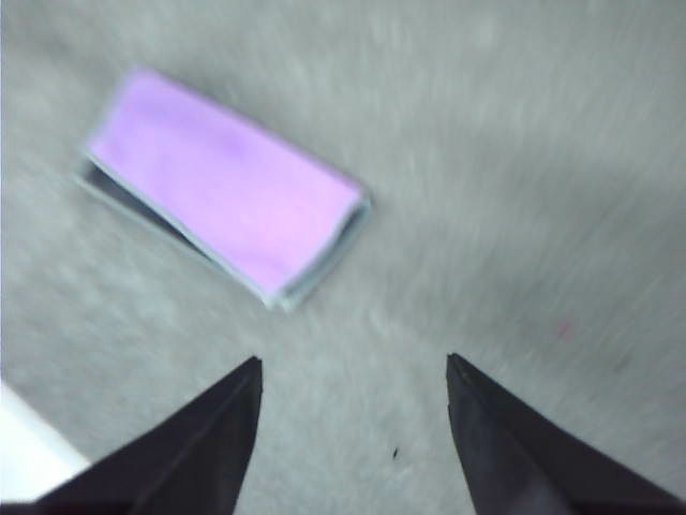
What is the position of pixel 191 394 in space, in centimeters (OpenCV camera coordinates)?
(-11.4, 9.8, 34.5)

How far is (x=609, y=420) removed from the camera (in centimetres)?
28.4

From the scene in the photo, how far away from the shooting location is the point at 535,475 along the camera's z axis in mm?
75

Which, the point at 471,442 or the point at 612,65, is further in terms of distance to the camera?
the point at 612,65

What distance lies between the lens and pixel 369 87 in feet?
1.272

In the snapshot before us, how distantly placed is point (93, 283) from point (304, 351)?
18.9 cm

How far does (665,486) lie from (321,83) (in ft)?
1.182

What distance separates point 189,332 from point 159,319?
28 mm

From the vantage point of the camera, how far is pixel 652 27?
13.76 inches

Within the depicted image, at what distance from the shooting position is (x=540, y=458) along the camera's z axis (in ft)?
0.254

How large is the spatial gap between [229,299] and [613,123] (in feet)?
0.979

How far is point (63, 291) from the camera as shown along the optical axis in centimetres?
39.5

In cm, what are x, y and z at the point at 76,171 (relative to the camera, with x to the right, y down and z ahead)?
(-24.4, -7.5, 43.1)

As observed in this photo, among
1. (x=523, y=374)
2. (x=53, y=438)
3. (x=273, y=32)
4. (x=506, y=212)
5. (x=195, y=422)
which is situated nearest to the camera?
(x=195, y=422)

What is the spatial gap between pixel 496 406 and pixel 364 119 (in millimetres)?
315

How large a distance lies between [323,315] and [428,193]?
116 millimetres

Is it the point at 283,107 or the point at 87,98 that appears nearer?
the point at 283,107

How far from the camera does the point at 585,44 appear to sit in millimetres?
357

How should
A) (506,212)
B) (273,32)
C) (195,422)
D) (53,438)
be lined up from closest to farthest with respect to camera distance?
(195,422) → (506,212) → (53,438) → (273,32)

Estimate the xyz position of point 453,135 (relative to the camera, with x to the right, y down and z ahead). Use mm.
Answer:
(75, -89, 359)

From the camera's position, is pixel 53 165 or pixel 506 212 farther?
pixel 53 165

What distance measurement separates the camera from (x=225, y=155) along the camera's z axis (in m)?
0.387

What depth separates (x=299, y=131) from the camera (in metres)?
0.392
